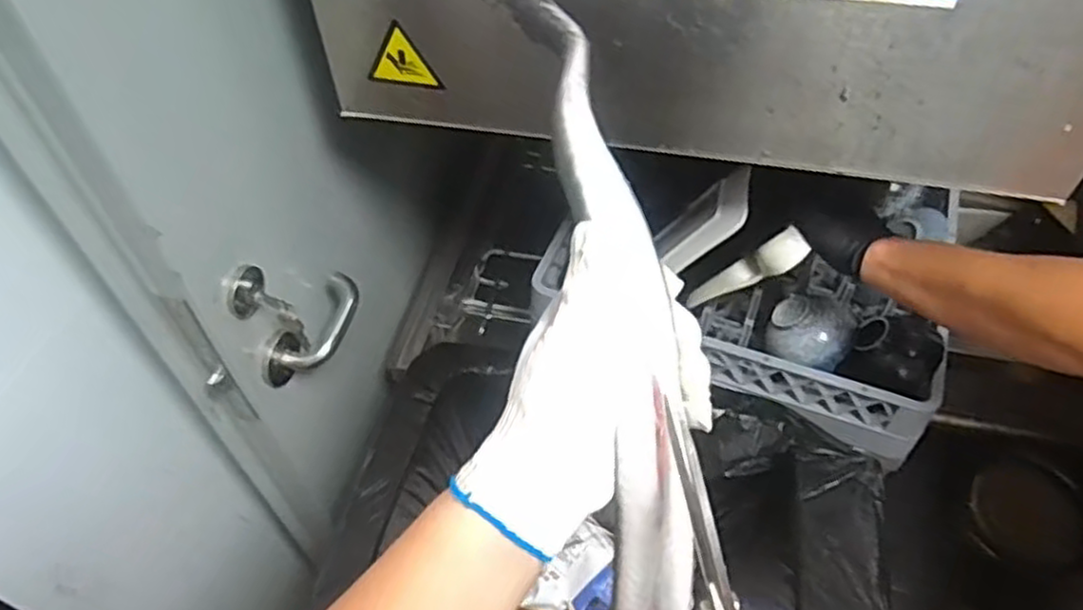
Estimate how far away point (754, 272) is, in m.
0.801
